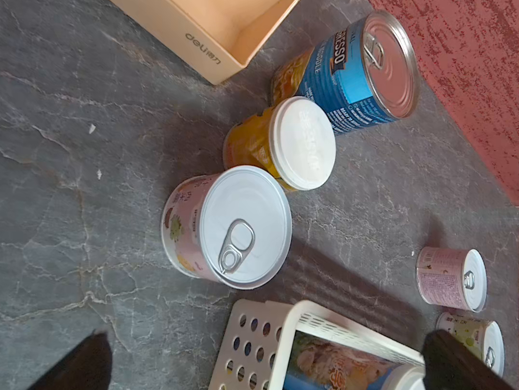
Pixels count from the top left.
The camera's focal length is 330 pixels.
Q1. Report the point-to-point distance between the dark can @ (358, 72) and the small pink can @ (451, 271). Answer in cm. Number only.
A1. 31.8

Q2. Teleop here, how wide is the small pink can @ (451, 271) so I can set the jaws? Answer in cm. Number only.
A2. 9.7

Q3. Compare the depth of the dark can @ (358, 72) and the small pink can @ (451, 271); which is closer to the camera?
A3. dark can

